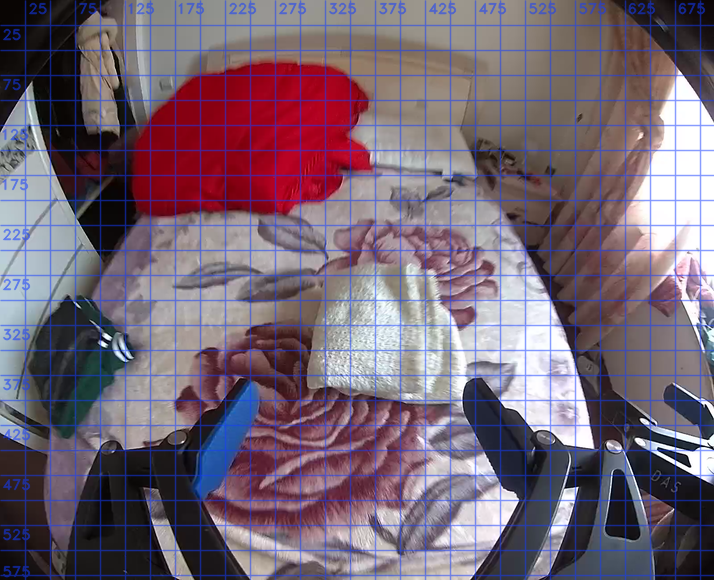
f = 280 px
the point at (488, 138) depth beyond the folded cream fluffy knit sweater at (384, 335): 75 cm.
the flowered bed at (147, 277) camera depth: 58 cm.
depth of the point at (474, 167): 100 cm.
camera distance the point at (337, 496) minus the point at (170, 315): -16 cm.
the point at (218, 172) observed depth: 68 cm.
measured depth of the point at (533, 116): 104 cm.
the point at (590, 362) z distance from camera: 100 cm.
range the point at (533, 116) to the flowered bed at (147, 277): 190 cm.
